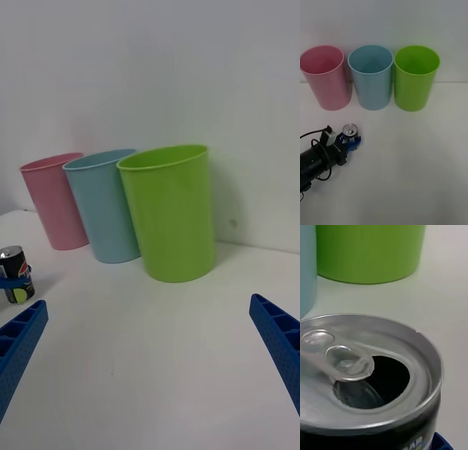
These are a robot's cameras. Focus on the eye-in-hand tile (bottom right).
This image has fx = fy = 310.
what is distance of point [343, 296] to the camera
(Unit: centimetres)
32.0 cm

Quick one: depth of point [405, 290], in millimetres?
341 mm

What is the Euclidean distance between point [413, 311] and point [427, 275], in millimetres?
90 mm

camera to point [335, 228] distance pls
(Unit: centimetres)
30.6 cm

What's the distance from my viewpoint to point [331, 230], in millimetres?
309 mm

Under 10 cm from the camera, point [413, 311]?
no

